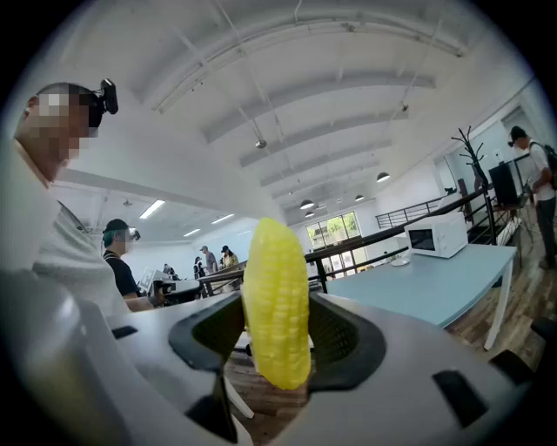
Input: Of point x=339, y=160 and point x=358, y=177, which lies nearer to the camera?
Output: point x=339, y=160
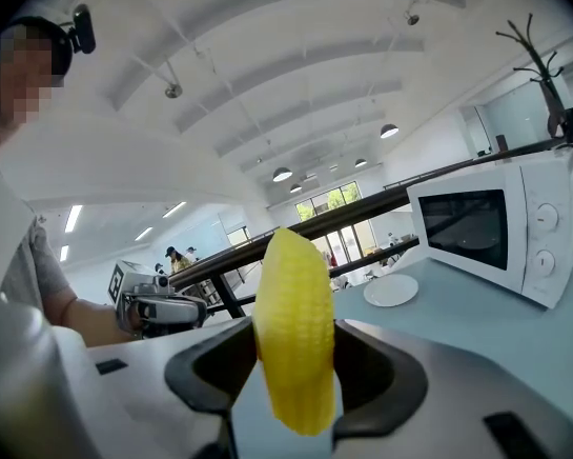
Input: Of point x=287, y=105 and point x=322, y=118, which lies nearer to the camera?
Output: point x=287, y=105
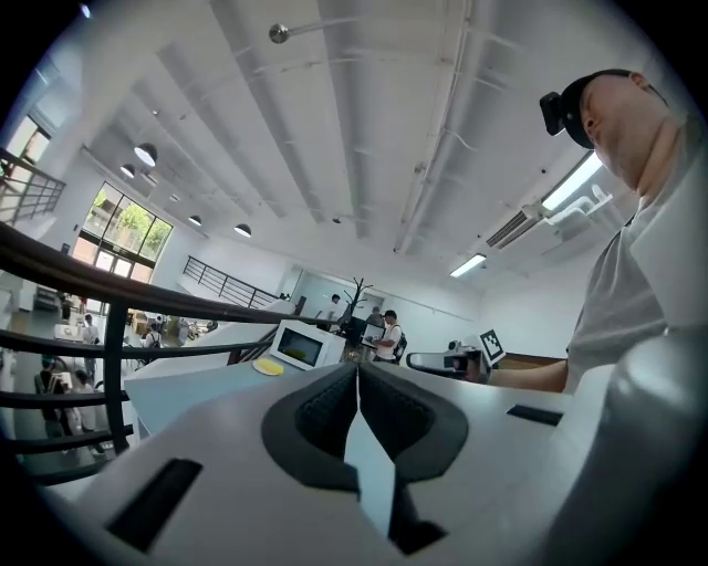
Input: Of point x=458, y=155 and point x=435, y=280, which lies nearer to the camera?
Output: point x=458, y=155
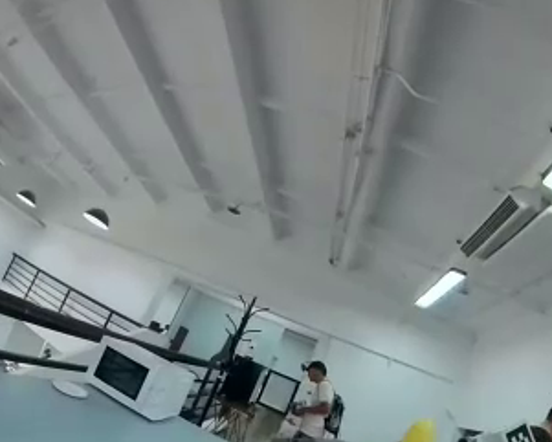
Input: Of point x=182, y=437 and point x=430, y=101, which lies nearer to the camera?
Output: point x=182, y=437
